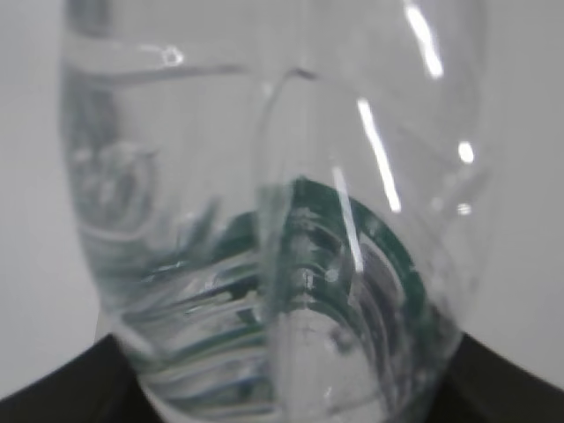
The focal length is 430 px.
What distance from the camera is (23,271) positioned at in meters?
0.356

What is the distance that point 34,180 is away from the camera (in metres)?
0.367

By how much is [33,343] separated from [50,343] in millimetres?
24

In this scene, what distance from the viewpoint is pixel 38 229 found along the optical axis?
0.374m

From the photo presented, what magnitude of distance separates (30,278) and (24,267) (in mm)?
13

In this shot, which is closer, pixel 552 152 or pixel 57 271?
pixel 552 152

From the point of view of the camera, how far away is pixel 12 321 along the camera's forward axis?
0.345 meters

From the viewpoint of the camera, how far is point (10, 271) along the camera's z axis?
0.341 m

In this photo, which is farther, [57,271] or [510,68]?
[57,271]

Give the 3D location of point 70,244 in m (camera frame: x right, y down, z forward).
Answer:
(-0.205, 0.047, 0.419)

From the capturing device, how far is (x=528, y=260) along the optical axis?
0.318 m

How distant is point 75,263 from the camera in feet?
1.390

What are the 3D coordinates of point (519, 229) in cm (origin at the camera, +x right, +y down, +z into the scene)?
(17.4, 2.5, 32.1)

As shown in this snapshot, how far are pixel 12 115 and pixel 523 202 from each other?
1.294 ft

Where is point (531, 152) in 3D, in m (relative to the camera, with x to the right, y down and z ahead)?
(0.180, -0.031, 0.318)

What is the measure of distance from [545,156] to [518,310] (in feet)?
0.374

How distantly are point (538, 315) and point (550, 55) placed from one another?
187 mm

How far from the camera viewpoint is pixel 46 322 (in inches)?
15.23

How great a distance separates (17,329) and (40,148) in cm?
15.0

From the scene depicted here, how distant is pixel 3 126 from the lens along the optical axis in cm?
33.0
